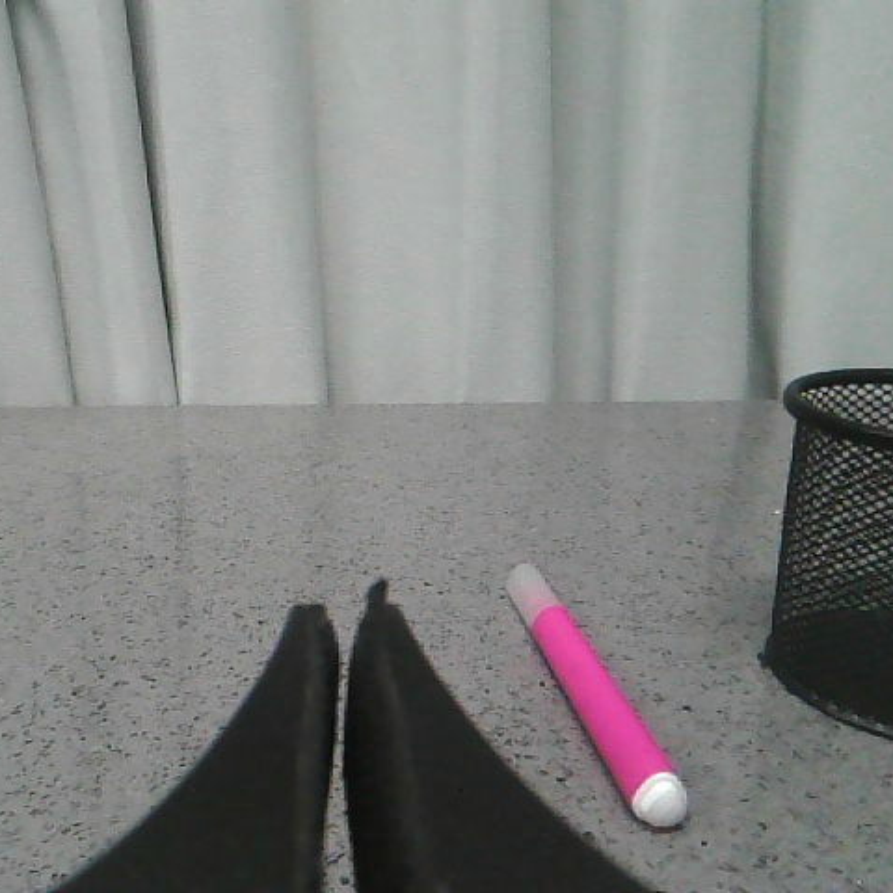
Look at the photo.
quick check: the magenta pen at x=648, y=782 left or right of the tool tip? It's right for the magenta pen.
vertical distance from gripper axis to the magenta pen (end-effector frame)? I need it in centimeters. 10.8 centimetres down in the wrist view.
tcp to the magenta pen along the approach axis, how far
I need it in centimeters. Estimated 9.8 centimetres.
